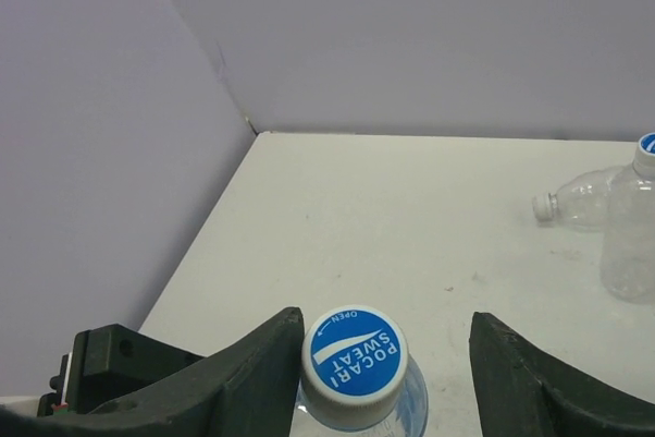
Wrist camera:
Operator: Towing the blue-labelled bottle at pixel (361, 400) and the plain bottle at pixel (646, 187) away from the lens together, is the plain bottle at pixel (646, 187) the trailing one?
1. yes 2. no
Robot: 2.
Operator: Zoomed in at the bottom of this image and scrolling up, which of the plain bottle at pixel (646, 187) or the blue label at pixel (358, 352) comes into view first?
1. the plain bottle 2. the blue label
Robot: 2.
Operator: Stretching a string straight from the camera to each, which of the blue-labelled bottle at pixel (361, 400) or the plain bottle at pixel (646, 187) needs less string?
1. the blue-labelled bottle 2. the plain bottle
Robot: 1.
Operator: In pixel coordinates where y counts downward from the top row, which of the blue label at pixel (358, 352) or the plain bottle at pixel (646, 187) has the larger y value?
1. the blue label 2. the plain bottle
Robot: 1.
Operator: If the robot grabbed at the view's centre and missed the plain bottle at pixel (646, 187), on which side of the plain bottle at pixel (646, 187) did that attempt land, right or left?
1. left 2. right
Robot: 1.
Operator: If this picture were rotated 180 degrees, would the blue-labelled bottle at pixel (361, 400) end up to the right or left of the plain bottle at pixel (646, 187)?
1. left 2. right
Robot: 2.
